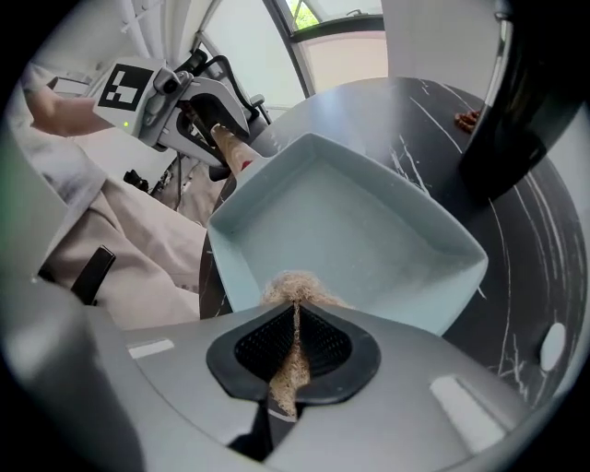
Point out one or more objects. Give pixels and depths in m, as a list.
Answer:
- scrubber (293, 288): 0.122 m
- pan (369, 230): 0.114 m

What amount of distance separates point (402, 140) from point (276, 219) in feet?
0.625

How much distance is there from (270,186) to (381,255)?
137 mm

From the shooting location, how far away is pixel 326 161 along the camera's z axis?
15.3 cm

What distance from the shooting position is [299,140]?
0.464ft

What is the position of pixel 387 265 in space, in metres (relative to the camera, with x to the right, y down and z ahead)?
(0.074, 0.026, 0.101)

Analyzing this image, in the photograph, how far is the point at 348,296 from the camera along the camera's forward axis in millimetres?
105

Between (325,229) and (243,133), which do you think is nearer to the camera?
(325,229)

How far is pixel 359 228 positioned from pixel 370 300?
6.2 cm

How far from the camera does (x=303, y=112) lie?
228mm

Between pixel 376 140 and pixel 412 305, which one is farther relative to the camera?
pixel 376 140

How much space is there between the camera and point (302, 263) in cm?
12.8

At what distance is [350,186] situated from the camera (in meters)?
0.135

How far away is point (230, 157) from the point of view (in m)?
0.152

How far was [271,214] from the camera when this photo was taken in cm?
15.9

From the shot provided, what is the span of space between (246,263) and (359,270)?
0.378ft

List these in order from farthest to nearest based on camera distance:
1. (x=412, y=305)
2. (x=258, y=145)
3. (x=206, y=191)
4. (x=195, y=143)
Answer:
(x=206, y=191), (x=258, y=145), (x=195, y=143), (x=412, y=305)

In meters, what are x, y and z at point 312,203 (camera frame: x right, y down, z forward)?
(0.017, -0.032, 0.145)
